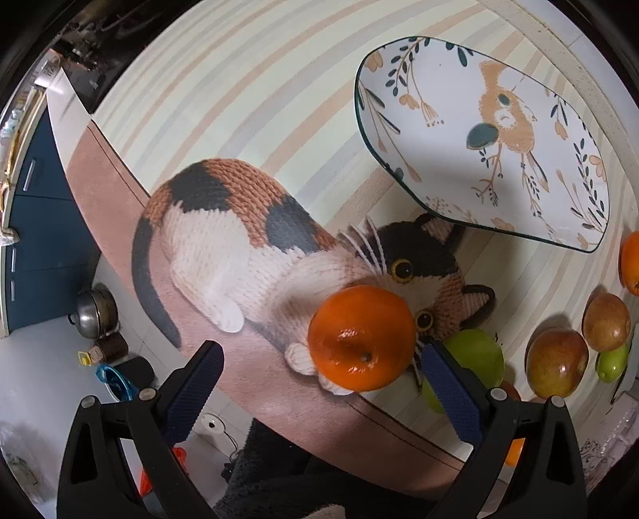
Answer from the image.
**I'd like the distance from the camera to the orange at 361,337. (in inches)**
4.7 inches

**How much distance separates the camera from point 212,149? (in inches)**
6.4 inches

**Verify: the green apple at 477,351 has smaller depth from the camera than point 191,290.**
yes

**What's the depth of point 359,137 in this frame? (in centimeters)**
15.3 centimeters

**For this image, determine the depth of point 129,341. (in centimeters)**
106.3 centimeters

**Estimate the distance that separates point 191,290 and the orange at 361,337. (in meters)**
0.134 meters

